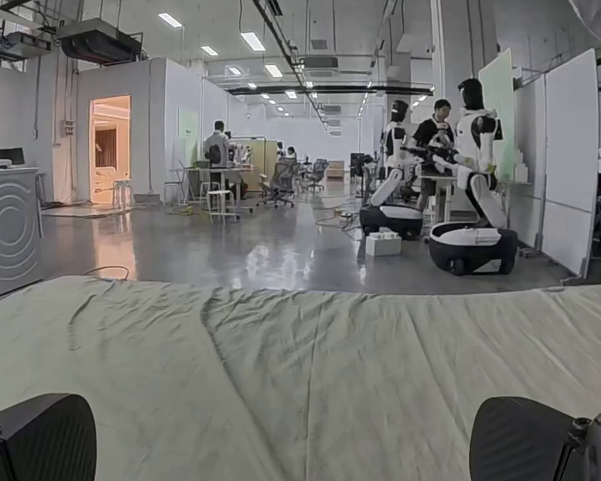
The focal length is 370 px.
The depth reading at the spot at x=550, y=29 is 519 centimeters.
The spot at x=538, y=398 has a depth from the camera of 49 centimeters.
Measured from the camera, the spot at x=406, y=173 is 394 centimeters away.
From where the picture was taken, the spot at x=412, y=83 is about 696 centimeters away.
